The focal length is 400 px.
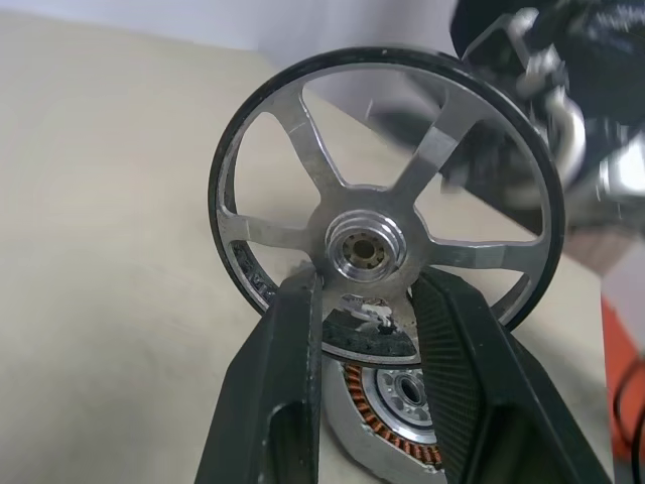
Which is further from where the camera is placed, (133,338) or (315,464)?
(133,338)

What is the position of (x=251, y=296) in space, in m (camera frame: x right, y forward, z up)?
(-0.020, 0.113, -0.015)

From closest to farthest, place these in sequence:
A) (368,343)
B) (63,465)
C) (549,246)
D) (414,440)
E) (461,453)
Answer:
(461,453) < (549,246) < (368,343) < (63,465) < (414,440)

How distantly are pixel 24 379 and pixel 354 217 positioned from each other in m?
0.151

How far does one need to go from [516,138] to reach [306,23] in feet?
3.007

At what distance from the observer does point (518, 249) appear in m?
0.090

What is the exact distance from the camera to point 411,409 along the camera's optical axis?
0.192m

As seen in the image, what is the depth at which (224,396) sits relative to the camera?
0.205ft

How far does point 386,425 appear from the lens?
18.2 centimetres

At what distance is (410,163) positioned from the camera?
86 mm

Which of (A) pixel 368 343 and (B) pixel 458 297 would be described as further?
(A) pixel 368 343

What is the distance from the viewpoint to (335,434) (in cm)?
19.7

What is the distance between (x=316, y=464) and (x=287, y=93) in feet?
0.237

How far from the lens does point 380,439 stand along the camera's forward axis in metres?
0.178

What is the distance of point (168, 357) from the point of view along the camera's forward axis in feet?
0.619

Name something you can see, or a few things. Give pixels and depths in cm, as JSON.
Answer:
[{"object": "rotor", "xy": [302, 130], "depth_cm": 8.8}]

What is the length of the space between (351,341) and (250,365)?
0.174ft

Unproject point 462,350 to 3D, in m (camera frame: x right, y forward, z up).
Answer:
(0.023, 0.065, -0.018)
